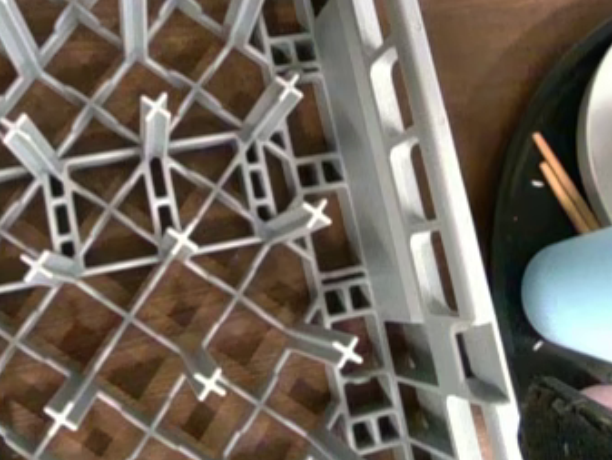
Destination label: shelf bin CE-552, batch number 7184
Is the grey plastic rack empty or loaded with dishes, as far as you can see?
Empty
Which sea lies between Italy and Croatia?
The Adriatic Sea
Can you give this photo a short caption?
Grey dish rack beside a dark tray
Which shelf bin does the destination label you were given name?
The label names shelf bin CE-552.
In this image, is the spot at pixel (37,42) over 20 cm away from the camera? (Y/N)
Y
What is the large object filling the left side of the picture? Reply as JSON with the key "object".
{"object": "grey plastic dish rack"}
